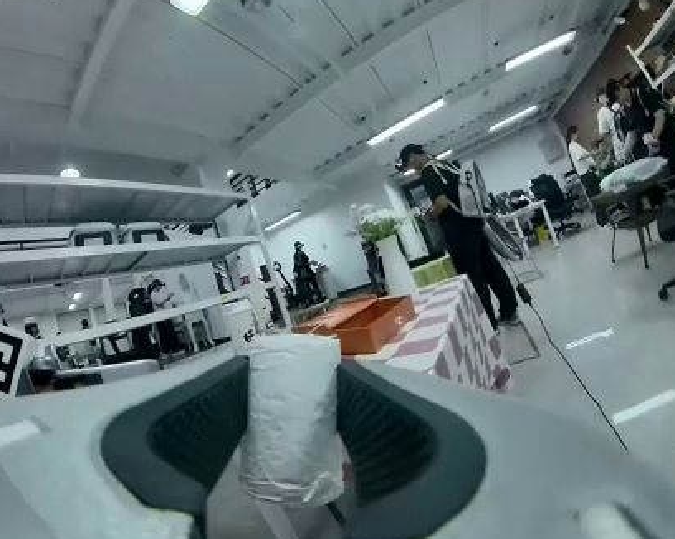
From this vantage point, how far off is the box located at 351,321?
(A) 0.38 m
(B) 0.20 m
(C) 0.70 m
(C)
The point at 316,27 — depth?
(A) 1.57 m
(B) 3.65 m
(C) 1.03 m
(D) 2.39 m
(A)
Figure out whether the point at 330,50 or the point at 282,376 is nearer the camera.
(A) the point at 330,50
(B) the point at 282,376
(B)
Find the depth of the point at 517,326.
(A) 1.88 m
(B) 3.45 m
(A)
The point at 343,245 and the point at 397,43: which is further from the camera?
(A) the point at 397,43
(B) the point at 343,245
(B)
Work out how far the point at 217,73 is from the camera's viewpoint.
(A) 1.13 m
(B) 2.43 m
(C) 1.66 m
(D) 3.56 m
(C)
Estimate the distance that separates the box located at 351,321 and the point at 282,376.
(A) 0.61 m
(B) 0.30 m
(A)
